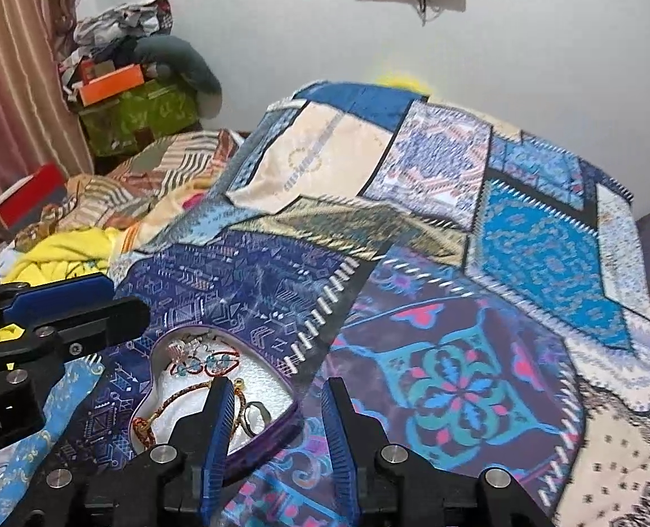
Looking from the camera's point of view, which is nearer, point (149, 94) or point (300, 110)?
point (300, 110)

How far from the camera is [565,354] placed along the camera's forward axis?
0.242m

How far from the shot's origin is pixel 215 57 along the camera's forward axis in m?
1.394

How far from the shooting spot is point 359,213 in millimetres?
433

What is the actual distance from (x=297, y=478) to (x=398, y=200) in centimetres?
39.7

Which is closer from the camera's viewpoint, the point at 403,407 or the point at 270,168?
the point at 403,407

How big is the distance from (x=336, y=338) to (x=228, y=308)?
83 mm

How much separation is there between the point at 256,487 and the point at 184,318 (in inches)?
5.18

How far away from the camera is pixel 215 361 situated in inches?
8.09

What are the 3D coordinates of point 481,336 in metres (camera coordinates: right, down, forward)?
(0.116, 0.050, 0.232)

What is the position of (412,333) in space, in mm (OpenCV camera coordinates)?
(60, 46, 229)

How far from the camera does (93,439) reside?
17.5 cm

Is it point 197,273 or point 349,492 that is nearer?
point 349,492

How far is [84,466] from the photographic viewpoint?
160 mm

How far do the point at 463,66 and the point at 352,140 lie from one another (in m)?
0.867

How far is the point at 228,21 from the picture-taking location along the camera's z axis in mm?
1250

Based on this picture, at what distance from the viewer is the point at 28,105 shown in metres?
1.096

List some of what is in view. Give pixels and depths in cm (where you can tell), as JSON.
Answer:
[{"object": "ring", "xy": [253, 416]}, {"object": "earrings", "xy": [207, 365], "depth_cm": 20.4}, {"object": "heart-shaped tray", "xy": [279, 432], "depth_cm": 17.5}]
